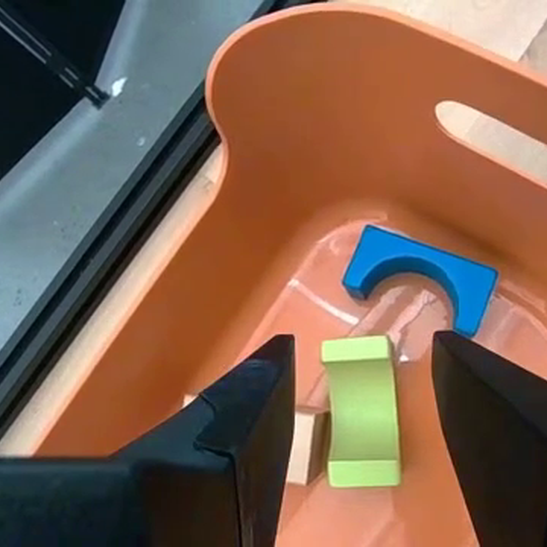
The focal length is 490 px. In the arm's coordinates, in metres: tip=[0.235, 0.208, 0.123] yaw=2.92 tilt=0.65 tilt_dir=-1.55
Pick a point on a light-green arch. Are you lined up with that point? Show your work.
Light-green arch: pixel (362, 411)
Where the gripper would land if it went straight down: (385, 390)
Offset right in the picture ≈ -0.011 m
Offset up in the picture ≈ -0.009 m
Picture right, in the arm's axes = (cos(yaw), sin(yaw)) = (cos(2.92), sin(2.92)) = (-0.976, 0.220)
Picture up, in the arm's axes = (-sin(yaw), cos(yaw)) = (-0.220, -0.976)
Move = offset right · picture right + offset up · picture up = -0.011 · (-0.976, 0.220) + (-0.009) · (-0.220, -0.976) = (0.013, 0.006) m
Goal = tip + move = (0.235, 0.208) + (0.013, 0.006) = (0.248, 0.214) m
Length of the move = √(0.013² + 0.006²) = 0.014 m
Lined up (within 0.02 m)? 0.014 < 0.02, so yes
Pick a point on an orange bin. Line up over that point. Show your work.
Orange bin: pixel (281, 167)
Where the gripper would land if it went straight down: (385, 390)
Offset right in the picture ≈ -0.038 m
Offset up in the picture ≈ 0.088 m
Picture right, in the arm's axes = (cos(yaw), sin(yaw)) = (cos(2.92), sin(2.92)) = (-0.976, 0.220)
Picture up, in the arm's axes = (-sin(yaw), cos(yaw)) = (-0.220, -0.976)
Move = offset right · picture right + offset up · picture up = -0.038 · (-0.976, 0.220) + 0.088 · (-0.220, -0.976) = (0.018, -0.094) m
Goal = tip + move = (0.235, 0.208) + (0.018, -0.094) = (0.253, 0.114) m
Length of the move = √(0.018² + (-0.094)²) = 0.096 m
Already lined up (within 0.02 m)? 0.096 ≥ 0.02, so no
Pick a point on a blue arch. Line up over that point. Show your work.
Blue arch: pixel (429, 257)
Where the gripper would land if it went straight down: (385, 390)
Offset right in the picture ≈ 0.021 m
Offset up in the picture ≈ 0.054 m
Picture right, in the arm's axes = (cos(yaw), sin(yaw)) = (cos(2.92), sin(2.92)) = (-0.976, 0.220)
Picture up, in the arm's axes = (-sin(yaw), cos(yaw)) = (-0.220, -0.976)
Move = offset right · picture right + offset up · picture up = 0.021 · (-0.976, 0.220) + 0.054 · (-0.220, -0.976) = (-0.032, -0.048) m
Goal = tip + move = (0.235, 0.208) + (-0.032, -0.048) = (0.203, 0.160) m
Length of the move = √((-0.032)² + (-0.048)²) = 0.058 m
Already lined up (within 0.02 m)? 0.058 ≥ 0.02, so no
